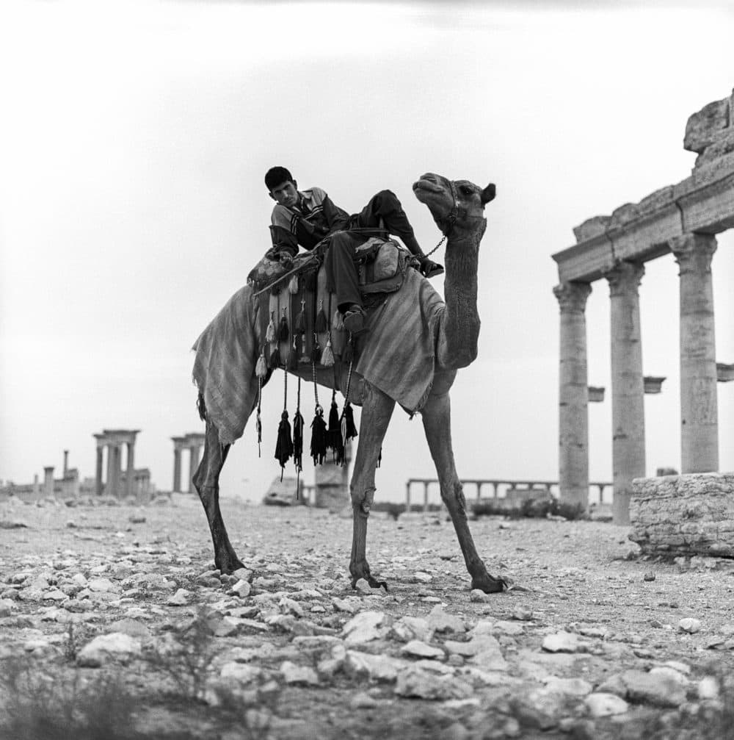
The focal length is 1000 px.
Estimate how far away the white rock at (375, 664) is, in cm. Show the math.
Opposite edges: (344, 655), (406, 666)
True span ≈ 26.5 cm
Span in pixels = √((406 - 344)² + (666 - 655)²) = 63 px
Distance from the camera = focal length · true span / span in pixels = 1000 · 26.5 / 63 = 420.6 cm
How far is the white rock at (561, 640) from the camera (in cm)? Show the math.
Opposite edges: (541, 642), (581, 643)
True span ≈ 19.5 cm
Span in pixels = √((581 - 541)² + (643 - 642)²) = 40 px
Distance from the camera = focal length · true span / span in pixels = 1000 · 19.5 / 40 = 487.5 cm
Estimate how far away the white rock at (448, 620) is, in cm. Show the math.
Opposite edges: (430, 611), (464, 632)
True span ≈ 21.4 cm
Span in pixels = √((464 - 430)² + (632 - 611)²) = 40 px
Distance from the camera = focal length · true span / span in pixels = 1000 · 21.4 / 40 = 535.0 cm
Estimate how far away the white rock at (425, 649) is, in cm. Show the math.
Opposite edges: (401, 646), (444, 654)
True span ≈ 20.1 cm
Span in pixels = √((444 - 401)² + (654 - 646)²) = 44 px
Distance from the camera = focal length · true span / span in pixels = 1000 · 20.1 / 44 = 456.8 cm
